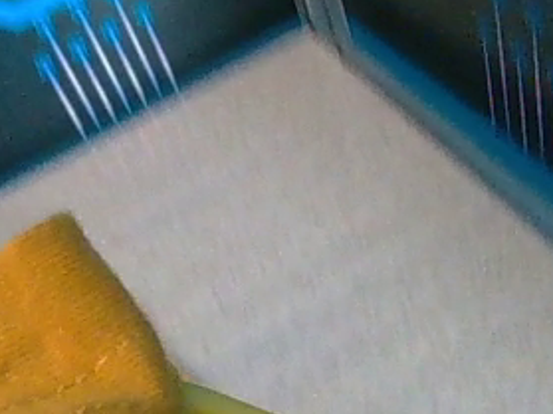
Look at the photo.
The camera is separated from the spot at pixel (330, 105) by 71.2 cm.
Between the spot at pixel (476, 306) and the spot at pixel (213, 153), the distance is 27.7 cm.
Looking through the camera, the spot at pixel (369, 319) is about 55.2 cm away.
